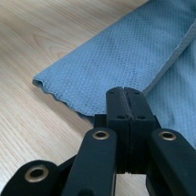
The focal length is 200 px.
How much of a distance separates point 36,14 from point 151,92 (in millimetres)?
182

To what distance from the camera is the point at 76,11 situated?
250mm

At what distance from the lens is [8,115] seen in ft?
0.514

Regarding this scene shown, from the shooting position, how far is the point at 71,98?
0.159 m

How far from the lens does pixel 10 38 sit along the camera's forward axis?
0.220 m

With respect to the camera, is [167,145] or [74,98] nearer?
[167,145]

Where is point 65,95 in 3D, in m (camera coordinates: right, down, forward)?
(-0.026, -0.002, 0.161)

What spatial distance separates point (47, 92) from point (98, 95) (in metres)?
0.042

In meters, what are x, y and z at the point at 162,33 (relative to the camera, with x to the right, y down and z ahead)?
(0.067, -0.067, 0.202)

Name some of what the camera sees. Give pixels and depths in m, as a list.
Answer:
- cloth [132, 52]: 0.188 m

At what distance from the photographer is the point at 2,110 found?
0.160 m

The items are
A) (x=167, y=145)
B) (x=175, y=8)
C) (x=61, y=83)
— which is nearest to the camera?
(x=167, y=145)

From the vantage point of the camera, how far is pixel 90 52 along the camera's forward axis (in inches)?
7.43

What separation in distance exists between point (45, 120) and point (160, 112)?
3.45 inches

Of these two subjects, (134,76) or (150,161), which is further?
(134,76)

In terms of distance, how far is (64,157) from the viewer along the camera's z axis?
5.23 inches

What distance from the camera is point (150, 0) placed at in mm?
230

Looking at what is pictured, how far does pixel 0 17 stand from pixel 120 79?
0.183m
